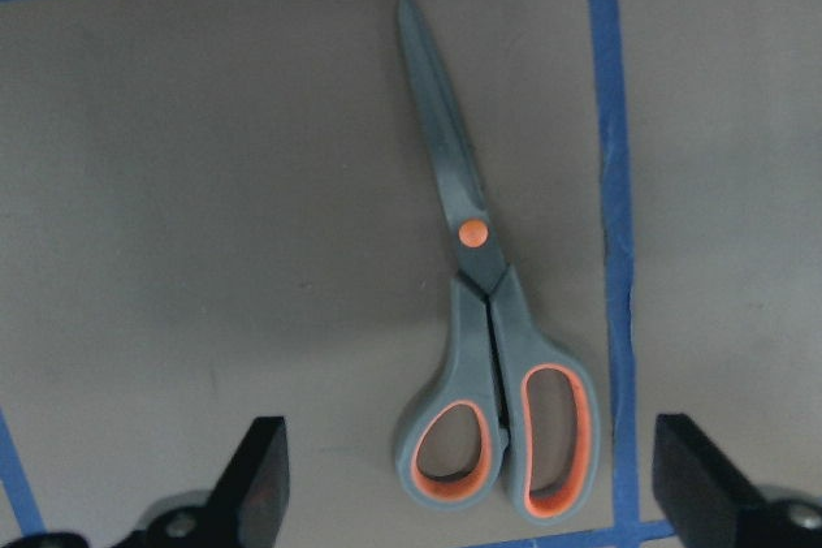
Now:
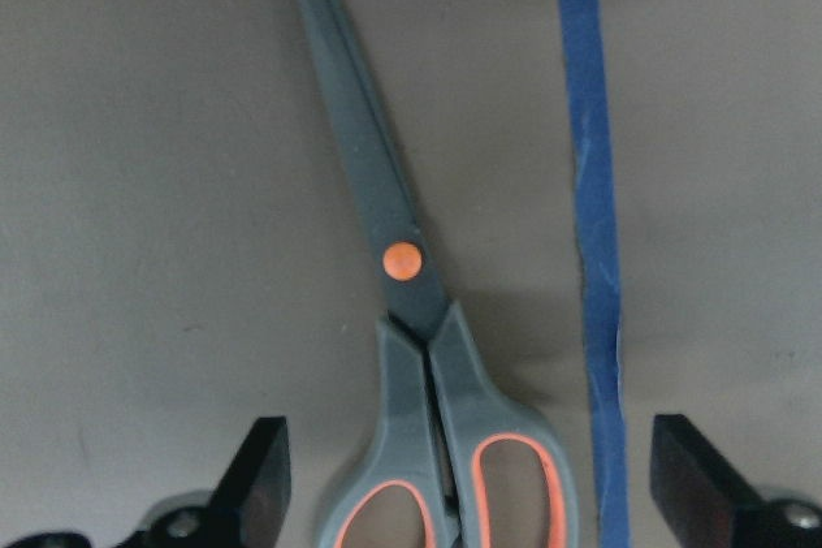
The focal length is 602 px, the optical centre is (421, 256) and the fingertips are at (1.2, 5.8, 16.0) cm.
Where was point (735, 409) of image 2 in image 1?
[718, 347]
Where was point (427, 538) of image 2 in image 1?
[484, 446]
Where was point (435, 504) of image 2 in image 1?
[492, 419]
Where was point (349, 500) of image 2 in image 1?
[425, 417]
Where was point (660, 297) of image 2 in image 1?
[665, 261]
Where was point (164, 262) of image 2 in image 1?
[287, 233]
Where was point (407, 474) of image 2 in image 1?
[471, 395]
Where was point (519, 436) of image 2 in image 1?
[557, 366]
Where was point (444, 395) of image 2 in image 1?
[502, 335]
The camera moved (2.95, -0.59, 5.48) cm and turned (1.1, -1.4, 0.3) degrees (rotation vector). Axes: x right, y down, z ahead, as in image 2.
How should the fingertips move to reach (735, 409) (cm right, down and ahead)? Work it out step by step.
Same point in image 1: (718, 347)
Lens distortion: small
Corrected for the turn = (718, 347) rotated by (-1.1, 1.4, -0.3) degrees = (738, 358)
Shift in y = 358 - 409 = -51 px
Pixels from centre = 358 - 256 = 102 px
Depth = (focal length * move down - pixels from centre * move ahead) / shift = (602 * (-0.59) - 102 * 5.48) / (-51) = (-355.18 - 558.96) / (-51) = -914.14 / (-51) = 17.9 cm
Right of the camera = (x - centre x) * depth / focal length = (735 - 421) * 17.9 / 602 = 9.3 cm
Down from the camera = (y - centre y) * depth / focal length = (409 - 256) * 17.9 / 602 = 4.5 cm
Offset = (right, down, depth) - fingertips = (9.3, 4.5, 17.9) - (1.2, 5.8, 16.0) = (8.1, -1.3, 1.9) cm
Between the fingers? no
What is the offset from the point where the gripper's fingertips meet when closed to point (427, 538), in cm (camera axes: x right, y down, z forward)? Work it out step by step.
Same point in image 1: (484, 446)
Lens distortion: small
Corrected for the turn = (484, 446) rotated by (-1.1, 1.4, -0.3) degrees = (500, 459)
Shift in y = 459 - 538 = -79 px
Pixels from centre = 459 - 256 = 203 px
Depth = (focal length * move down - pixels from centre * move ahead) / shift = (602 * (-0.59) - 203 * 5.48) / (-79) = (-355.18 - 1112.44) / (-79) = -1467.62 / (-79) = 18.6 cm
Right of the camera = (x - centre x) * depth / focal length = (427 - 421) * 18.6 / 602 = 0.2 cm
Down from the camera = (y - centre y) * depth / focal length = (538 - 256) * 18.6 / 602 = 8.7 cm
Offset = (right, down, depth) - fingertips = (0.2, 8.7, 18.6) - (1.2, 5.8, 16.0) = (-1.0, 2.9, 2.6) cm
Between the fingers? no
